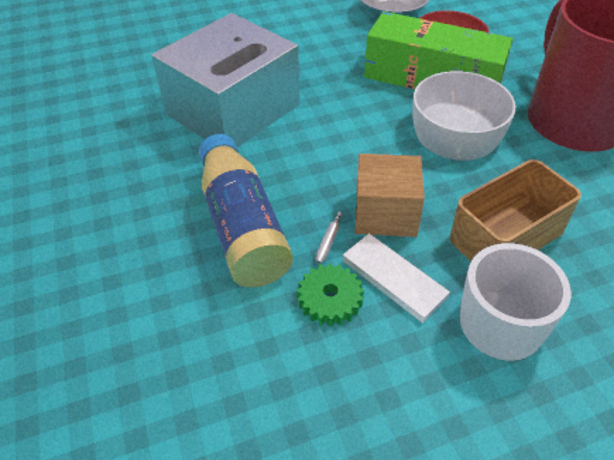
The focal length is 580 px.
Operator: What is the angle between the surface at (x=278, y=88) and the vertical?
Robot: about 0 degrees
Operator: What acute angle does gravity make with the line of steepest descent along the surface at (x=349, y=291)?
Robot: about 90 degrees
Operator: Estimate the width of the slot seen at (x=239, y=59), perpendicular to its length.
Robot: about 0.8 inches
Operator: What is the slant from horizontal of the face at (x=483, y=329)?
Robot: about 86 degrees
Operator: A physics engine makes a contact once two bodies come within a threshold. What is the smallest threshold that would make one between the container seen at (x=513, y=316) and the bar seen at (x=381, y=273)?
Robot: about 0.4 inches
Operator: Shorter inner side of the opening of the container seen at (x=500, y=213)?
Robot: about 1.7 inches
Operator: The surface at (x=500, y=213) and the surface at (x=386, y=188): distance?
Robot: about 4.0 inches
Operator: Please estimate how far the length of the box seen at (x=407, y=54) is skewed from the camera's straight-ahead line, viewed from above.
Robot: about 65 degrees
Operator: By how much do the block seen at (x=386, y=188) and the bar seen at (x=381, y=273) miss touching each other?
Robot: about 0.2 inches
